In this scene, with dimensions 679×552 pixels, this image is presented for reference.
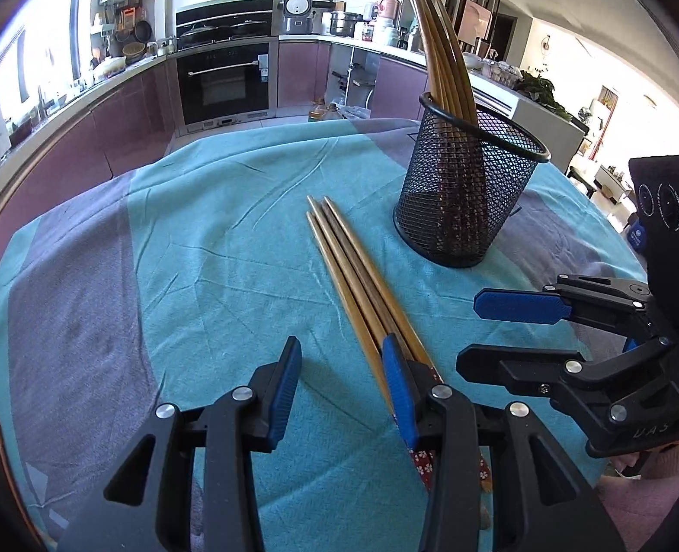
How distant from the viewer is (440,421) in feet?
0.21

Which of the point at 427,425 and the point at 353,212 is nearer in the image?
the point at 427,425

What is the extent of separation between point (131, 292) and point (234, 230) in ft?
0.27

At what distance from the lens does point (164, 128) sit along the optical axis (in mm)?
1504

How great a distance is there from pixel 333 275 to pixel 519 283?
0.14 meters

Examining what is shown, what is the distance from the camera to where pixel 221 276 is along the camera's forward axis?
0.15 metres

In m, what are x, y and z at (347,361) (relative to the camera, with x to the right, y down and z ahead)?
(0.004, 0.042, 0.125)

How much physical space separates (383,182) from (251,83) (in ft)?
7.59

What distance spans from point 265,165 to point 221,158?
0.05 meters

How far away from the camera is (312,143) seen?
24.2cm

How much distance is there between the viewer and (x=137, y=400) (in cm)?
9.6

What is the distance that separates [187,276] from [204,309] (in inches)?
1.12

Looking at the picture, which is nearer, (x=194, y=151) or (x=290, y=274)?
(x=290, y=274)

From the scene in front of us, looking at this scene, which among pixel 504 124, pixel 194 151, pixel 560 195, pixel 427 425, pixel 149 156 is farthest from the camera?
pixel 149 156

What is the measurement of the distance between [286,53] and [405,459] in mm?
2487

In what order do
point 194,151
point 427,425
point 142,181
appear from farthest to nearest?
point 194,151
point 142,181
point 427,425

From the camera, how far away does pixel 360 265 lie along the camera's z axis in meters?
0.16

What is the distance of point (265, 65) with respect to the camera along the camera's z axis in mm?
1641

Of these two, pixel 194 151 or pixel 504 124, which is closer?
pixel 504 124

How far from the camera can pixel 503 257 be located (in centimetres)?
18.3

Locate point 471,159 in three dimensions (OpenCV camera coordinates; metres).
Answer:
(0.068, -0.060, 0.117)

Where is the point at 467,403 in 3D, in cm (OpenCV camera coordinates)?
(3.8, 3.8, 6.6)

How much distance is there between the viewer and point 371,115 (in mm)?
1314
